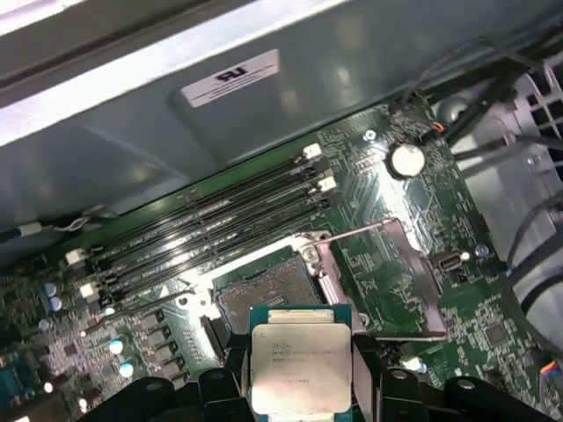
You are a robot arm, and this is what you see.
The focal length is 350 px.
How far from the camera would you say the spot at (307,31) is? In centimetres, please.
9.6 centimetres
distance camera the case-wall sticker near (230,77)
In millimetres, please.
104 millimetres
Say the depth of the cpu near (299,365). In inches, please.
5.8 inches
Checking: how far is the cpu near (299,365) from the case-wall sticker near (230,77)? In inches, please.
4.6 inches
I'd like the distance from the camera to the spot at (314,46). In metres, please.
0.107 metres
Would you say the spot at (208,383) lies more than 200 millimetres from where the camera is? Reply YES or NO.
NO
